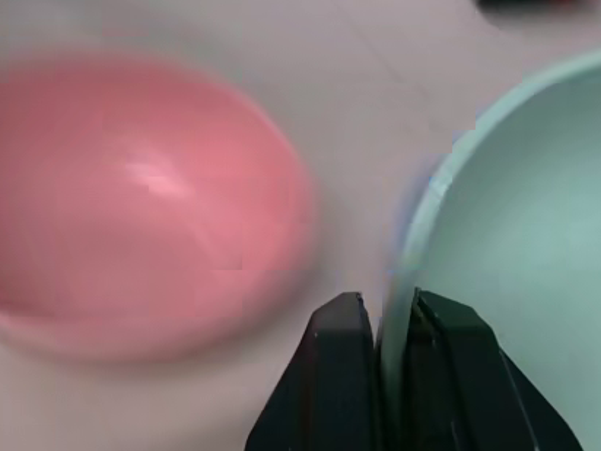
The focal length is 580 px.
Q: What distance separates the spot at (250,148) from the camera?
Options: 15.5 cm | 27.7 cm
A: 27.7 cm
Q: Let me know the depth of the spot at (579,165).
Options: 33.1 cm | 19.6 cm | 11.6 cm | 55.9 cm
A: 11.6 cm
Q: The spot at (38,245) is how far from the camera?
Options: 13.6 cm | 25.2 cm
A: 25.2 cm
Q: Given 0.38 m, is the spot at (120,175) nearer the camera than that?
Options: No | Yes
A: Yes
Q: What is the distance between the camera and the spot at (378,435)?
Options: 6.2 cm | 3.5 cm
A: 6.2 cm
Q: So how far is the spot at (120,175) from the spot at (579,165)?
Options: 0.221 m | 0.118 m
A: 0.221 m
